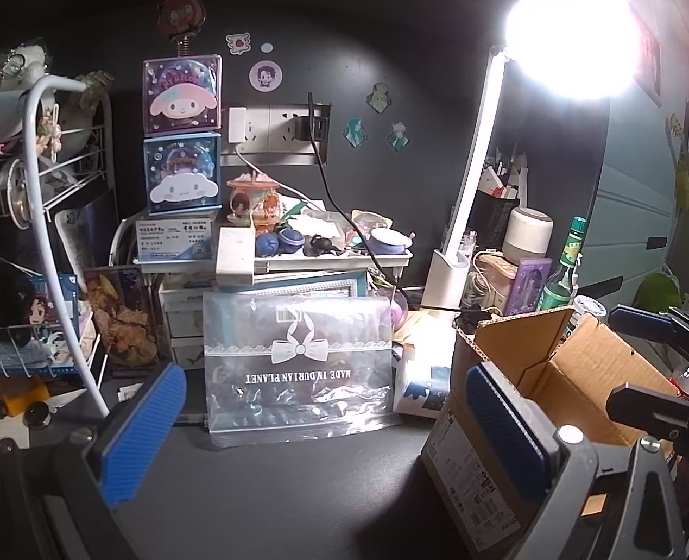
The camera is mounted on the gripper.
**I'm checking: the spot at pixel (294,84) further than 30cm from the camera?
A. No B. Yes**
B

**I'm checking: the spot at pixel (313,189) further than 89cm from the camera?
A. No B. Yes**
A

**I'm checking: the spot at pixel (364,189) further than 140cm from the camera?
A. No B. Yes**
A

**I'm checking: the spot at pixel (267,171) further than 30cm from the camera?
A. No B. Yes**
B

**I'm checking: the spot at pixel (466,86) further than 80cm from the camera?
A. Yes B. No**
B

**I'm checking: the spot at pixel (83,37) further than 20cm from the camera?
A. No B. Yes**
B

